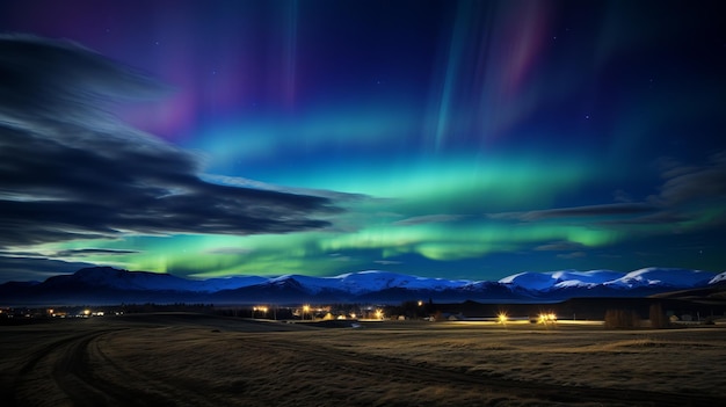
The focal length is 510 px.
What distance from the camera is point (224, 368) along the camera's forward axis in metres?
48.3

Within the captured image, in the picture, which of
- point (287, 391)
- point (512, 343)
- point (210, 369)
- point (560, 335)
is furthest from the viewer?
point (560, 335)

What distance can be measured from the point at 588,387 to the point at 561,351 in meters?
17.1

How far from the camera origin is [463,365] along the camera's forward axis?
42156 millimetres

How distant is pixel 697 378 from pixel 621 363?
24.8ft

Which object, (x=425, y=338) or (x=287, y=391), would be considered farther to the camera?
(x=425, y=338)

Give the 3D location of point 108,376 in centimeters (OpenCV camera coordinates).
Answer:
(-2173, 1475, 4384)

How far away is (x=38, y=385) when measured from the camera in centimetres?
4038

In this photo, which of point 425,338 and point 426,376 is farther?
point 425,338

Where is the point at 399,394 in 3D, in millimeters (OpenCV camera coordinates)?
(2301, 12051, 32344)

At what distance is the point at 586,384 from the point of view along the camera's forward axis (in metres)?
32.3

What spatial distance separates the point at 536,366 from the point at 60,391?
1394 inches

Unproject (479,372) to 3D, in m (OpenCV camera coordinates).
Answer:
(8.87, 12.89, 39.09)

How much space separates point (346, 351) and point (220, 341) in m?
21.5

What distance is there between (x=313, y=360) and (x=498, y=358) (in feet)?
54.7

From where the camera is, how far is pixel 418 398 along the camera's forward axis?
102 ft

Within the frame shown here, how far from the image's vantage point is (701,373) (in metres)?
33.6

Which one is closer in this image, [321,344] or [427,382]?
[427,382]

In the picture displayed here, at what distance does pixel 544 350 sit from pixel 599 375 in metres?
14.4

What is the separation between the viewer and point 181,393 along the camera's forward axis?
36312mm

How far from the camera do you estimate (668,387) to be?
99.2ft

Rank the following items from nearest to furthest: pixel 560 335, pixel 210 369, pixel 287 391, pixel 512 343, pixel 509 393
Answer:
pixel 509 393
pixel 287 391
pixel 210 369
pixel 512 343
pixel 560 335

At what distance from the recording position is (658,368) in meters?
36.6
